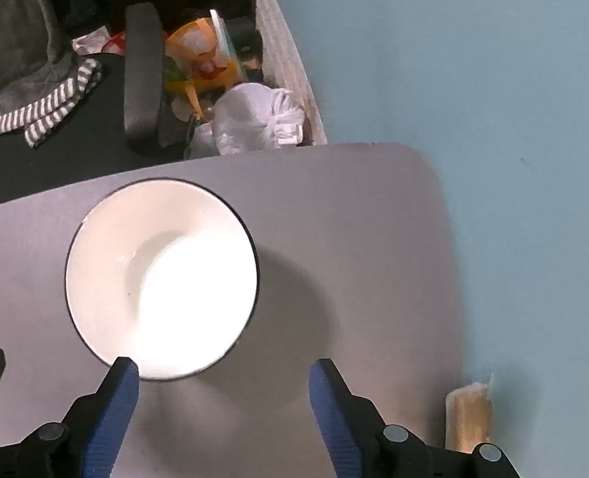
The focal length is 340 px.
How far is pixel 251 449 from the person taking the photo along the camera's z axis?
238 mm

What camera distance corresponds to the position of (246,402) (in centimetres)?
24.7

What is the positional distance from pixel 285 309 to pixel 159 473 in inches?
7.00

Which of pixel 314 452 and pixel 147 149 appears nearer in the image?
pixel 314 452

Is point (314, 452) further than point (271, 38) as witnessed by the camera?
No

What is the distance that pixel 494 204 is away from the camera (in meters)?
0.230

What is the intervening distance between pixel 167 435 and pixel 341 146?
11.38 inches

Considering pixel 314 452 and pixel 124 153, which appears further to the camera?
pixel 124 153

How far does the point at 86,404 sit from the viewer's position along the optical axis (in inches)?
2.91

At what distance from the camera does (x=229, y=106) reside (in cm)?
67.1

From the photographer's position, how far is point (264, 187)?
284 millimetres

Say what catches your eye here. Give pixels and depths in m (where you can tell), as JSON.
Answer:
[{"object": "bowls", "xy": [178, 298]}, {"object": "bench", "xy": [351, 265], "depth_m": 0.280}]

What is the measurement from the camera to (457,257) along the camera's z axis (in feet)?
0.950

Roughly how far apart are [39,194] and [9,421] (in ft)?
0.742

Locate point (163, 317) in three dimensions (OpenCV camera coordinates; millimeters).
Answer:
(-80, 48, 196)

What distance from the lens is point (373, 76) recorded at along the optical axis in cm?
37.7

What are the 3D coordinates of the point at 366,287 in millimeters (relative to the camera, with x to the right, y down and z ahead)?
(60, 39, 278)

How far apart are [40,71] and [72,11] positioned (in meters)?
0.145
